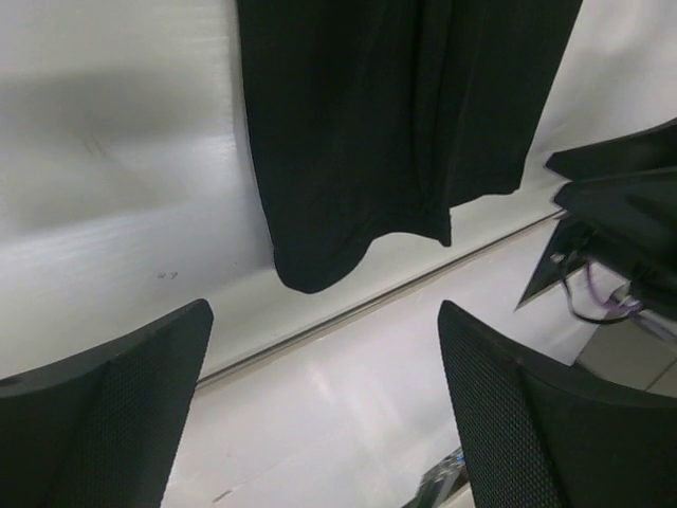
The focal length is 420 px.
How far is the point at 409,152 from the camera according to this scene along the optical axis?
0.737 feet

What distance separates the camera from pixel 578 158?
0.997 feet

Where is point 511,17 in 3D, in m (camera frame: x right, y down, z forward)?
(0.090, -0.125, 0.215)

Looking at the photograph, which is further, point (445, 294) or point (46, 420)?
point (445, 294)

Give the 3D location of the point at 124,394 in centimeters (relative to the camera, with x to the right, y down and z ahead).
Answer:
(-4.7, 3.0, 9.0)

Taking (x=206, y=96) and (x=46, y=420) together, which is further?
(x=206, y=96)

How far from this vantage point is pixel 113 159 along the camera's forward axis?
0.488 ft

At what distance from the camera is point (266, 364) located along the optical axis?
262mm

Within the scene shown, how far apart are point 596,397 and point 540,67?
243 mm

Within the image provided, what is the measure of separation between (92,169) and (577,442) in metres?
0.16

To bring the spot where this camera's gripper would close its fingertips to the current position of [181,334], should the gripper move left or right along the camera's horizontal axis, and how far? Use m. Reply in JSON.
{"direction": "left", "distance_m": 0.040}

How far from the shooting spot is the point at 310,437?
0.36 m

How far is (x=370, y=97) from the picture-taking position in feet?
0.63

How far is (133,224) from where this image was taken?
16.7 cm

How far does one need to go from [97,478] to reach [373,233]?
18.3cm

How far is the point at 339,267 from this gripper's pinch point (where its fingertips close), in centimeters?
8.3

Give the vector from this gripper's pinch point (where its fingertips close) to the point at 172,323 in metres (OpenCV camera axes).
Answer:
(-0.041, 0.002, -0.033)

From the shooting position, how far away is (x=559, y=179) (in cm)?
36.3

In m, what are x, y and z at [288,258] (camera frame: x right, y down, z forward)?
(-0.026, 0.000, 0.215)

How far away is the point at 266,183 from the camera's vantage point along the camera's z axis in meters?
0.19

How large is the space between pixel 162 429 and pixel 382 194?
161 mm

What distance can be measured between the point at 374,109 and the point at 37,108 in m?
0.13

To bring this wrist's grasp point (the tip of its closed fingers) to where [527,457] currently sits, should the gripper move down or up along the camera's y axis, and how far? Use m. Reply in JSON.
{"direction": "down", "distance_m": 0.021}

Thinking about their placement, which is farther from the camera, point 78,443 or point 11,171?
point 11,171

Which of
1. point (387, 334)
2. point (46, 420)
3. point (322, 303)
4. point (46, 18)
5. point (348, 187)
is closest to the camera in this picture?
point (46, 420)

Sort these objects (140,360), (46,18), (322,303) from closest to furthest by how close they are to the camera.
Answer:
(140,360)
(46,18)
(322,303)

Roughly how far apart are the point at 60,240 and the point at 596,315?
0.78 metres
